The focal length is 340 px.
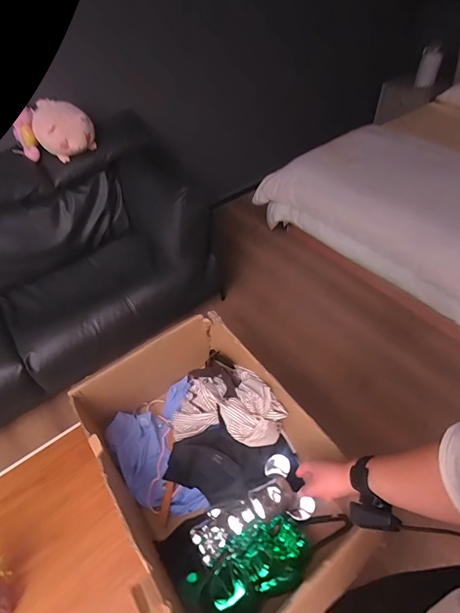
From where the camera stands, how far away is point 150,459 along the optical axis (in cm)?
90.8

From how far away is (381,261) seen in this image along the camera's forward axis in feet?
5.483

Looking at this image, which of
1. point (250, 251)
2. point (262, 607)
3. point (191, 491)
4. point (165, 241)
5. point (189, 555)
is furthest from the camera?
point (250, 251)

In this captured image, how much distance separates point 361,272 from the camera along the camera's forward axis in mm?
2001

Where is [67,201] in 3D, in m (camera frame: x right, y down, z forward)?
(-0.806, -0.518, 1.698)

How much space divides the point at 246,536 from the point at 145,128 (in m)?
1.772

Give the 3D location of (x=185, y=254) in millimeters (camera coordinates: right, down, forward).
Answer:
(-207, -244, 1605)

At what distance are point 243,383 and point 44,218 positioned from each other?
1.393 metres

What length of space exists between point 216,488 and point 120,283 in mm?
1239

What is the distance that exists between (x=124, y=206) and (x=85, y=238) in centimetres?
26.4

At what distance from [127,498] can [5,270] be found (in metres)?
1.348

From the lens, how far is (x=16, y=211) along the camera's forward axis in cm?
160.2

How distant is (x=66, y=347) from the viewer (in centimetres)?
145.9

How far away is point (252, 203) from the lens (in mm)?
2296

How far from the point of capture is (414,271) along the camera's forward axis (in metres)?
1.588

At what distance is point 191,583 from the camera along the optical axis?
2.291 feet

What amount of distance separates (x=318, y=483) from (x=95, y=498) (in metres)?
0.624

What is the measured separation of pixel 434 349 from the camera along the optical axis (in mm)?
1682

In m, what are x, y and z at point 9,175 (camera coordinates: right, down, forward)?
(-1.016, -0.605, 1.581)

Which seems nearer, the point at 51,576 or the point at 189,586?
the point at 189,586

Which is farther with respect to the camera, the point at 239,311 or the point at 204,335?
the point at 239,311

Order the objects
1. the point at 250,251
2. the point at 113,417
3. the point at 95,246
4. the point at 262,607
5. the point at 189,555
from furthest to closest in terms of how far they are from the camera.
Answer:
the point at 250,251 > the point at 95,246 > the point at 113,417 > the point at 189,555 > the point at 262,607

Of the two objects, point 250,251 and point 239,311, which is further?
point 250,251
